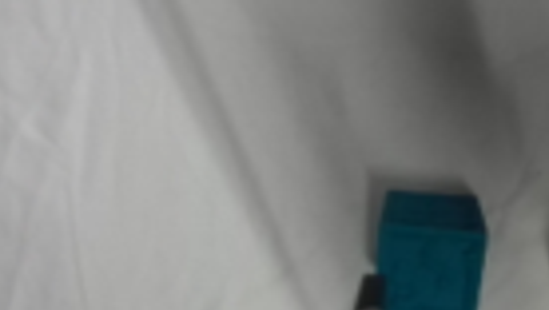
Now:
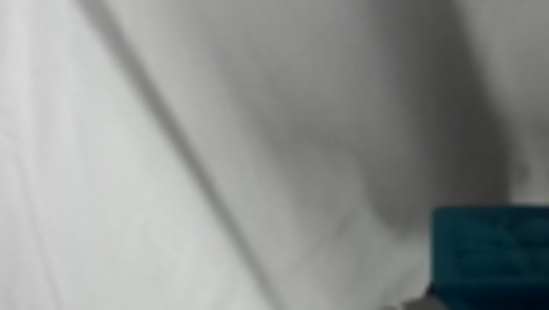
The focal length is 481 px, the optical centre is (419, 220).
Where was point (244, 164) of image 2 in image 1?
[239, 201]
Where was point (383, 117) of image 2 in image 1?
[347, 174]
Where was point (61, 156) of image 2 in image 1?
[100, 186]
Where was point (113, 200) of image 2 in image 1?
[136, 221]
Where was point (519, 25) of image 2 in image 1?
[450, 115]
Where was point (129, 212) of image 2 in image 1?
[147, 231]
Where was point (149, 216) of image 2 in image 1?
[162, 235]
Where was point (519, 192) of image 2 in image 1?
hidden
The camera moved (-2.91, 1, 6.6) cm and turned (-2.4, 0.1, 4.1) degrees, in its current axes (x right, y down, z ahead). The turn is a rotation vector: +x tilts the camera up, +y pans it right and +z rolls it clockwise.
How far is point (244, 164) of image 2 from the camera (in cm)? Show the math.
In image 1: (239, 201)
Lens distortion: small
With the camera's turn undone = (239, 201) rotated by (2.4, -0.1, -4.1) degrees = (236, 194)
Parallax in y = 194 - 164 = 30 px
Pixels from centre = 194 - 220 = -26 px
Depth = (focal length · move down - pixels from centre · move ahead) / parallax = (481 · 1 - (-26) · 6.6) / 30 = (481 - (-171.6)) / 30 = 652.6 / 30 = 21.8 cm
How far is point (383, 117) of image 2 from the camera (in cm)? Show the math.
In image 1: (347, 174)
Lens distortion: small
With the camera's turn undone = (347, 174) rotated by (2.4, -0.1, -4.1) degrees = (342, 159)
Parallax in y = 159 - 117 = 42 px
Pixels from centre = 159 - 220 = -61 px
Depth = (focal length · move down - pixels from centre · move ahead) / parallax = (481 · 1 - (-61) · 6.6) / 42 = (481 - (-402.6)) / 42 = 883.6 / 42 = 21.0 cm
